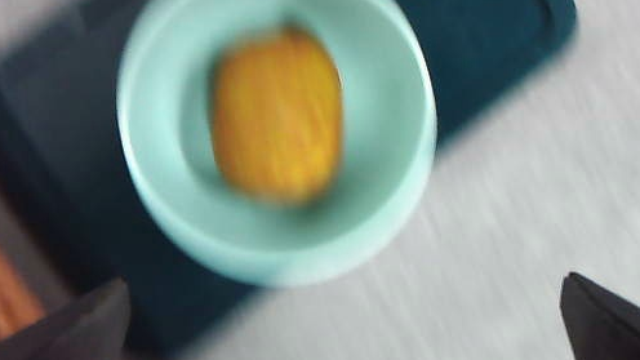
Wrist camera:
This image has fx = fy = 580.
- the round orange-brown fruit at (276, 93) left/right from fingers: Left 3 centimetres.
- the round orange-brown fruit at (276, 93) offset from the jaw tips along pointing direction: 13 centimetres.
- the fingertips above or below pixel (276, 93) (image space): Below.
